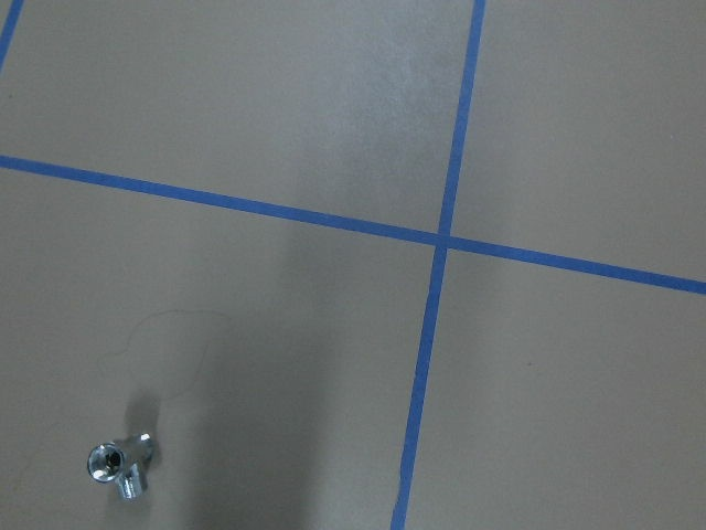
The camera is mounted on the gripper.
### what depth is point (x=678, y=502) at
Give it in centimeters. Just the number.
38.1

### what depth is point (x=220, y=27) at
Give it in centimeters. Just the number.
44.5

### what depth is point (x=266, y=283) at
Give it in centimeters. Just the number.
40.7

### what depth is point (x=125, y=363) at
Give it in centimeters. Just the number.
39.6

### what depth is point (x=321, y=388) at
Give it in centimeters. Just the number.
39.4

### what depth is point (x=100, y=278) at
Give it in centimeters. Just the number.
40.7

